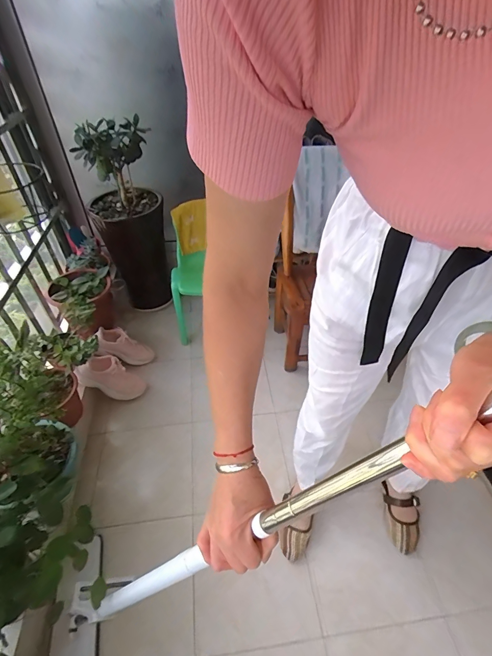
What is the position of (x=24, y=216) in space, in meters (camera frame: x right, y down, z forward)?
(-0.620, -0.311, 0.935)

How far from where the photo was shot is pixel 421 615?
0.811 metres

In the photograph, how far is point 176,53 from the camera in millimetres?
1216

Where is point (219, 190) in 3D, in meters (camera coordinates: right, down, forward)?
(-0.024, -0.123, 0.301)

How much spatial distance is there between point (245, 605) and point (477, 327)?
929mm

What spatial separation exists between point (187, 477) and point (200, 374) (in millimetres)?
376

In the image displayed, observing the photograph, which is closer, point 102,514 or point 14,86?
point 102,514

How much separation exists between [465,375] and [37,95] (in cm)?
167.5

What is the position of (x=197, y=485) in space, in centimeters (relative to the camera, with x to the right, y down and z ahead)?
(-15.1, 48.6, 104.1)

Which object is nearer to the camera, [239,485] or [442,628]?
[239,485]

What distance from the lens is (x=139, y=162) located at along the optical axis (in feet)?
4.102

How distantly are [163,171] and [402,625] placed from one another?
1.630m

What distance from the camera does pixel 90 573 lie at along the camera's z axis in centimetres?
85.7

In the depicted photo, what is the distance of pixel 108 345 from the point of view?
4.139 ft

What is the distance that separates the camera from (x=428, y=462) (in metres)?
0.232

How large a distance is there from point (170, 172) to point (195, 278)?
1.589 feet

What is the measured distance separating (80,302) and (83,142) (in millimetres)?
510

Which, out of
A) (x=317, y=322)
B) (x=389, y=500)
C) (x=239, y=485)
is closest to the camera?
(x=239, y=485)

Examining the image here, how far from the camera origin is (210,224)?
12.61 inches

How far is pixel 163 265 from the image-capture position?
1.628m

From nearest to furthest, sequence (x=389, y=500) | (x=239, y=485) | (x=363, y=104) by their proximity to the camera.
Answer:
1. (x=363, y=104)
2. (x=239, y=485)
3. (x=389, y=500)

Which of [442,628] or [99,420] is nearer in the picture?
[442,628]

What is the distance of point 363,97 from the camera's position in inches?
7.79
